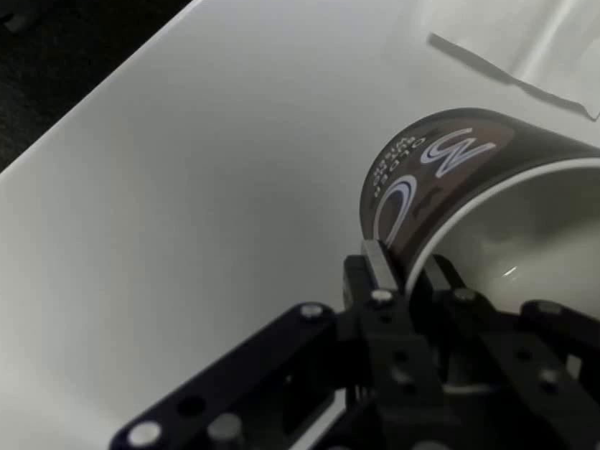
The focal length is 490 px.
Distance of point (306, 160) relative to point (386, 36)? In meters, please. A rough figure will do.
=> 0.10 m
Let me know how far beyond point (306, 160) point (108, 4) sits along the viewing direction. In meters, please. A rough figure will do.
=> 0.73 m
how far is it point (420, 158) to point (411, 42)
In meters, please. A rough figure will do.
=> 0.17 m
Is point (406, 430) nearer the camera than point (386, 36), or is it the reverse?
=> point (406, 430)
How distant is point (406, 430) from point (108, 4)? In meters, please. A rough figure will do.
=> 1.21 m
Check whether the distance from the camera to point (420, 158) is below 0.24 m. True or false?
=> true
